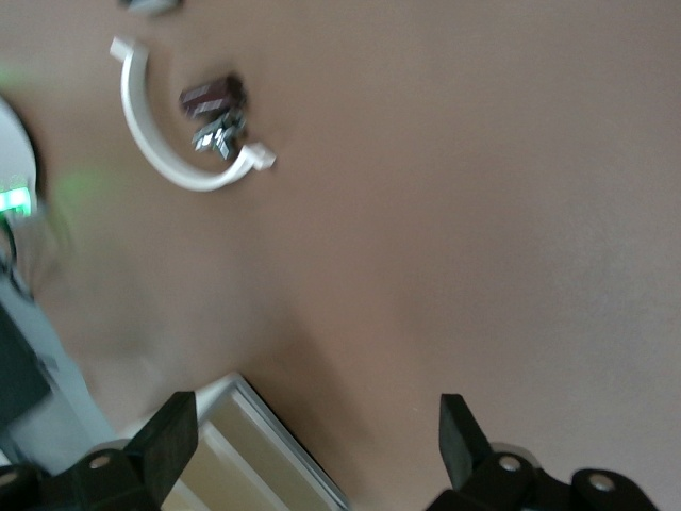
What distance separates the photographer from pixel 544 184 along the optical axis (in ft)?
1.073

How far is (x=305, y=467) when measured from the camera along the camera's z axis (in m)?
0.601

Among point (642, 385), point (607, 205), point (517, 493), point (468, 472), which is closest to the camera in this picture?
point (517, 493)

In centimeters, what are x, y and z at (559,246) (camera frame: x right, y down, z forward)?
(18.0, -1.1, 34.3)

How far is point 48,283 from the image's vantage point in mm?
691

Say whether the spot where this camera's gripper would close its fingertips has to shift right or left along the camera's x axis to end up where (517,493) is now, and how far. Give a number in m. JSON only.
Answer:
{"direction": "right", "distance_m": 0.050}

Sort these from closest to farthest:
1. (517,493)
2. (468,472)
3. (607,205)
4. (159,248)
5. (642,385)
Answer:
1. (517,493)
2. (468,472)
3. (607,205)
4. (642,385)
5. (159,248)

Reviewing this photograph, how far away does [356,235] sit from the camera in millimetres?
415

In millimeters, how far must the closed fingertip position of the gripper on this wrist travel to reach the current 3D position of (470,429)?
65

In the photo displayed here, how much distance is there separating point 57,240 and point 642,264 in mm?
738

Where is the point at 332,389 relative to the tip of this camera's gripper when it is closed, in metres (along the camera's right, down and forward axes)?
(-0.004, 0.103, 0.364)

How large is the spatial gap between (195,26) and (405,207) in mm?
261

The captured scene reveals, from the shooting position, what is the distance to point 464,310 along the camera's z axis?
0.404 m

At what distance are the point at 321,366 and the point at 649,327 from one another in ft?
1.124

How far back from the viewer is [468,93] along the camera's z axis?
0.320m

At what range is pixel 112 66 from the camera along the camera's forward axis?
443 mm

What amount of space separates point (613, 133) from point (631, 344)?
18.4 centimetres

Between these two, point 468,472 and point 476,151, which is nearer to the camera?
point 468,472

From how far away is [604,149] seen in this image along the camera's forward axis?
11.83 inches

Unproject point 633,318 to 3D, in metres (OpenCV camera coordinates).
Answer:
(0.244, 0.050, 0.344)

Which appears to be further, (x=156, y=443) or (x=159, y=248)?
(x=159, y=248)

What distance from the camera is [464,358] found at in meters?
0.429

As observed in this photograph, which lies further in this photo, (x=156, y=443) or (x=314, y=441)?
(x=314, y=441)

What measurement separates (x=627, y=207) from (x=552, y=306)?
0.339ft

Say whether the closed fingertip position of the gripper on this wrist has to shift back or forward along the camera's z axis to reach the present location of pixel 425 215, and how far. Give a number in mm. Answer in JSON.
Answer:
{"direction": "forward", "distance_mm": 214}

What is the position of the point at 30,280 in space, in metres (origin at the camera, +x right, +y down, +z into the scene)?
(-0.543, 0.035, 0.708)

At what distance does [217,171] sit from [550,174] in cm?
32.6
